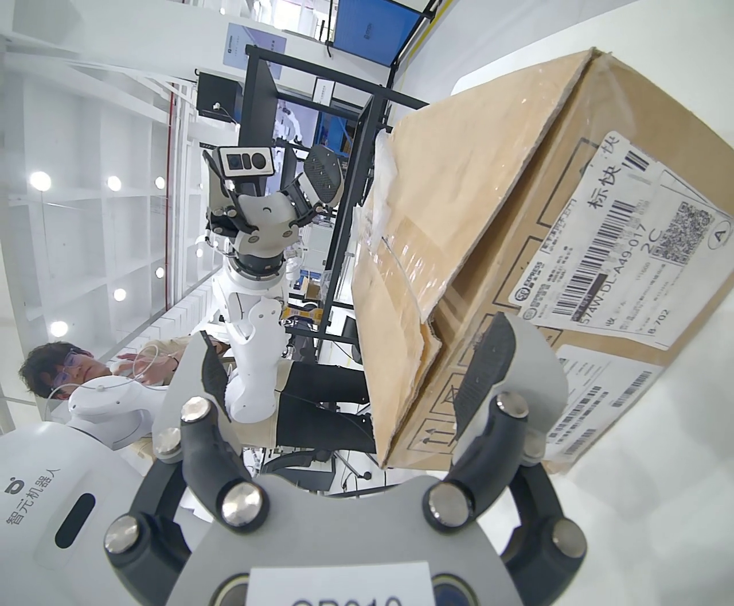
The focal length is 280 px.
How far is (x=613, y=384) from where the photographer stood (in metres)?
0.170

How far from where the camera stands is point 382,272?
0.859 feet

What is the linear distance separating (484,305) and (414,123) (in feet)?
0.711

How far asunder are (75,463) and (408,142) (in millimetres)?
561

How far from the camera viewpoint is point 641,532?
0.532 feet

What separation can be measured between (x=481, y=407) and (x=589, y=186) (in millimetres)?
100

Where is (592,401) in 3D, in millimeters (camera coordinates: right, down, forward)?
(150, 66, 176)

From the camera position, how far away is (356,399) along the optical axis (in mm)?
1049

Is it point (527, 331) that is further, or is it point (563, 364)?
point (563, 364)

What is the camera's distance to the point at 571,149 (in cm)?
9.9

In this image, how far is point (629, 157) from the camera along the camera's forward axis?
10.1cm

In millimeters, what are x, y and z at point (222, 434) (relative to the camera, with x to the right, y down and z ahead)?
(-36, 35, 71)

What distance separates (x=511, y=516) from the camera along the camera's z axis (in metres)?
0.271

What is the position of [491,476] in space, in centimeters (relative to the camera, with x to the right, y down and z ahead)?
(2.8, 3.9, 6.0)

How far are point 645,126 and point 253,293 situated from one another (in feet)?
1.249

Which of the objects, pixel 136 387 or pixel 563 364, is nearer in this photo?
pixel 563 364

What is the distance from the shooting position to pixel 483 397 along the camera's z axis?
78 millimetres

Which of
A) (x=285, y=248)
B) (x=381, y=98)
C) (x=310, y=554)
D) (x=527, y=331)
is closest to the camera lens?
(x=310, y=554)

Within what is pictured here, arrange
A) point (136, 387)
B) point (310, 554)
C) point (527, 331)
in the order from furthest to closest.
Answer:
point (136, 387) > point (527, 331) > point (310, 554)

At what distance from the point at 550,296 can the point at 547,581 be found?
11.2cm

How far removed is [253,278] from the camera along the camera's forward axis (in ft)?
1.152

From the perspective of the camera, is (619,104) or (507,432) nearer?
(507,432)

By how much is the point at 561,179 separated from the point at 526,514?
11.4 centimetres
